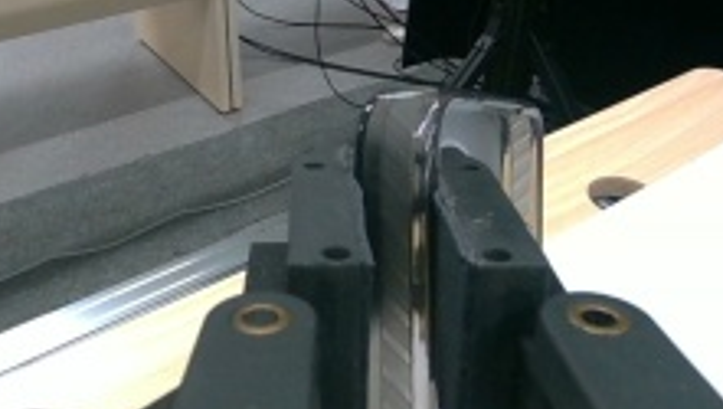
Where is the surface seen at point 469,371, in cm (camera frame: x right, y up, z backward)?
(1.2, -1.8, -7.9)

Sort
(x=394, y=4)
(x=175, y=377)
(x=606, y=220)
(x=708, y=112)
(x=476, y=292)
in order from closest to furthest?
(x=476, y=292), (x=175, y=377), (x=606, y=220), (x=708, y=112), (x=394, y=4)

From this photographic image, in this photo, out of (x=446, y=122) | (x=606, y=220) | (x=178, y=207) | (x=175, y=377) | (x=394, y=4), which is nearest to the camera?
(x=446, y=122)

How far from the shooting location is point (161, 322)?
0.397m

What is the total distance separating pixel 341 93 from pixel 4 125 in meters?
0.863

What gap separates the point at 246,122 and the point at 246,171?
211mm

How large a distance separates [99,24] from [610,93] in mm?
1554

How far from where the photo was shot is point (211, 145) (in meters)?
1.680

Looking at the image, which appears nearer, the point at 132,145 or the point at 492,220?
the point at 492,220

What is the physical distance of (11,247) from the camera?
139.6cm

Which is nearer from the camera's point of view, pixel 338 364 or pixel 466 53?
pixel 338 364

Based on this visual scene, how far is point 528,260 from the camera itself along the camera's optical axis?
77mm

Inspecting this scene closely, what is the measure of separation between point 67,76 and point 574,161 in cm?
172.8

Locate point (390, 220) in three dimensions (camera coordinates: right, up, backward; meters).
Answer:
(0.004, -0.002, -0.102)

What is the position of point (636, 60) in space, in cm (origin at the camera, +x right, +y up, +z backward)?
(52.7, 27.9, -137.6)

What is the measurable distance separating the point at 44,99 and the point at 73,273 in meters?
0.695

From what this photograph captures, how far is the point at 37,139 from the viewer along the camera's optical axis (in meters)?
1.686

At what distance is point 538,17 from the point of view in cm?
146.6

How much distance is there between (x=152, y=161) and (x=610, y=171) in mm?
1290

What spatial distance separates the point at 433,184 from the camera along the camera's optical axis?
10.0 cm

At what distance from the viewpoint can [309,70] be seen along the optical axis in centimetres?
198.4

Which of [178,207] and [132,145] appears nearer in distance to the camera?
[178,207]

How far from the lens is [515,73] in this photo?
1535 millimetres
